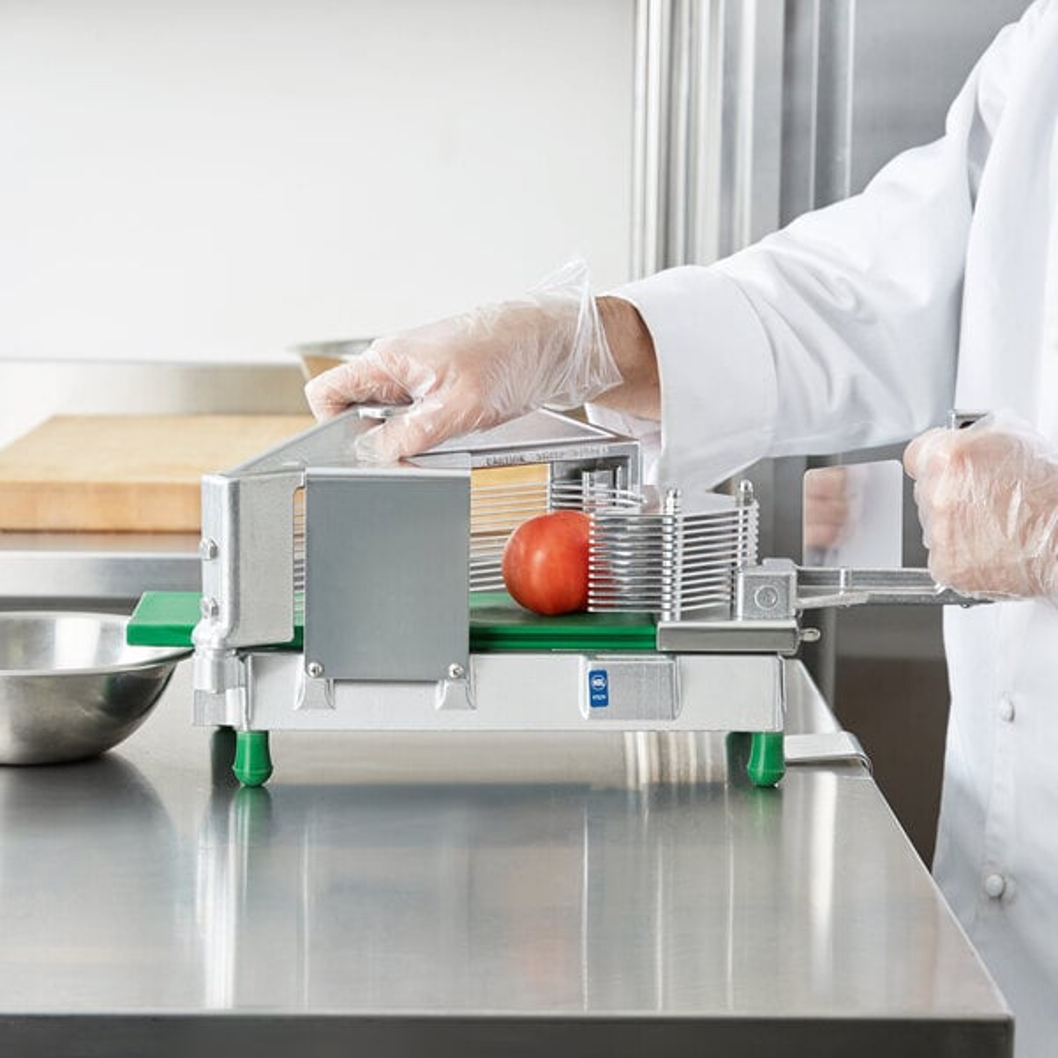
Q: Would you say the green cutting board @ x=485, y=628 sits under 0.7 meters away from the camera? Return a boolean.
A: False
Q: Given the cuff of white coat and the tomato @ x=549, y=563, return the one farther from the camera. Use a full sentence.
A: Between the cuff of white coat and the tomato @ x=549, y=563, the greater distance from the camera belongs to the cuff of white coat.
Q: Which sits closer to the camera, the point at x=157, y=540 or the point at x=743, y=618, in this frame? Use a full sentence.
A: Of the point at x=157, y=540 and the point at x=743, y=618, the lower depth value goes to the point at x=743, y=618.
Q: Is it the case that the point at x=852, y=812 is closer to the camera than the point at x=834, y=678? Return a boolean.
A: True
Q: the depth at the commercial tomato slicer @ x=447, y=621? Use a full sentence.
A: The commercial tomato slicer @ x=447, y=621 is at a depth of 1.60 meters.
